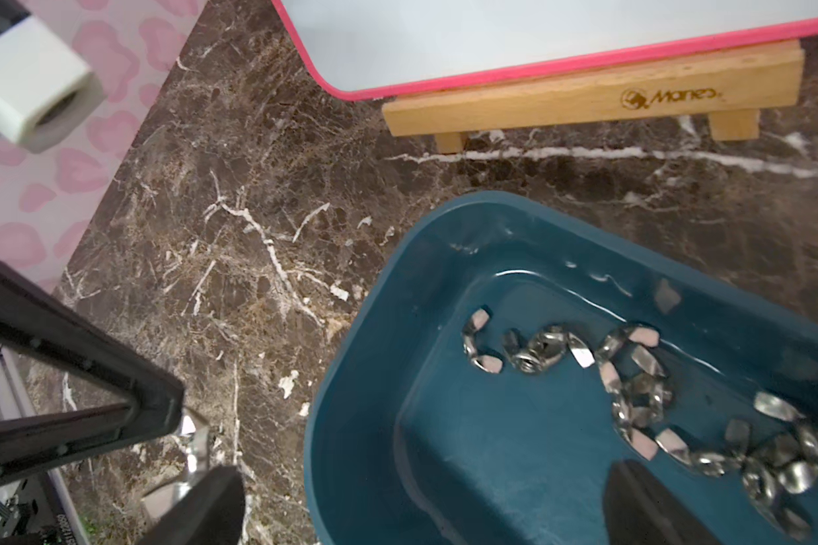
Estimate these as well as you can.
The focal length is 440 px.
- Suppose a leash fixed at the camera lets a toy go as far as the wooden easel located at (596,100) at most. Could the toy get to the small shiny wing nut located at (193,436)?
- No
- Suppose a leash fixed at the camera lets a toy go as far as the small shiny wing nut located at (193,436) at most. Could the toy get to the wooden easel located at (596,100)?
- Yes
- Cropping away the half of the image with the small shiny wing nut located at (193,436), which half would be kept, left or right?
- Right
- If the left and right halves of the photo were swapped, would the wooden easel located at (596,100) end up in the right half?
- No
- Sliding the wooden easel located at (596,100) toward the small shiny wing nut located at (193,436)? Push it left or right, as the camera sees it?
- Left
